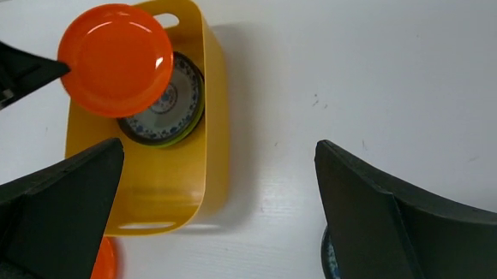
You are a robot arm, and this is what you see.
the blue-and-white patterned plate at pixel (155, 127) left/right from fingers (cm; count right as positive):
-11.0
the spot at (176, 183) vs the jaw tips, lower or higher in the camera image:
lower
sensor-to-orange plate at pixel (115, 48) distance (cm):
44.9
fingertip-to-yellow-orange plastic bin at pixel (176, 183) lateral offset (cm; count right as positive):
-7.8
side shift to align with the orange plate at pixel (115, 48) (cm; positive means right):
-15.0
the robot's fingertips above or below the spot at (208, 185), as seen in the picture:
above
